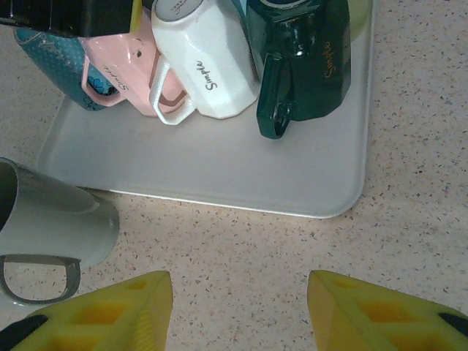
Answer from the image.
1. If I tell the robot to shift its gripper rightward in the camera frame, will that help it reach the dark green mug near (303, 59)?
yes
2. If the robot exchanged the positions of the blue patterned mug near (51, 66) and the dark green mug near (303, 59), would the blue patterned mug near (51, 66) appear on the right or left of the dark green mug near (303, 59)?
right
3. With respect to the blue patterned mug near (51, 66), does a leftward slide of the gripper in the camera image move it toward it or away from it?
toward it
